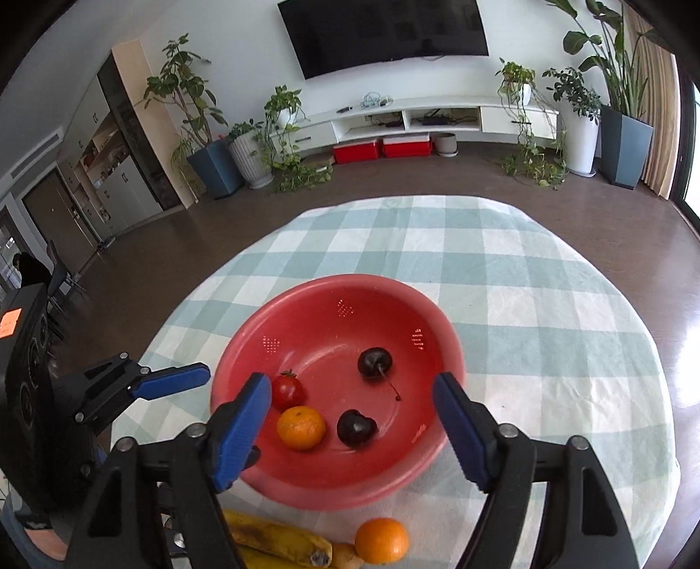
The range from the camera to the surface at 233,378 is 20.5 cm.
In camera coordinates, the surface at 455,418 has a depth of 8.3 cm.
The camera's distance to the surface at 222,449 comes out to 6.4 cm.
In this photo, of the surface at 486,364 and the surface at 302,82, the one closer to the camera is the surface at 486,364.
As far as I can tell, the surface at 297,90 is 167.3 cm from the camera.
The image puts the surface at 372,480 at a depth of 12.3 cm.
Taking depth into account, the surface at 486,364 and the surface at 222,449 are 21.6 cm apart.
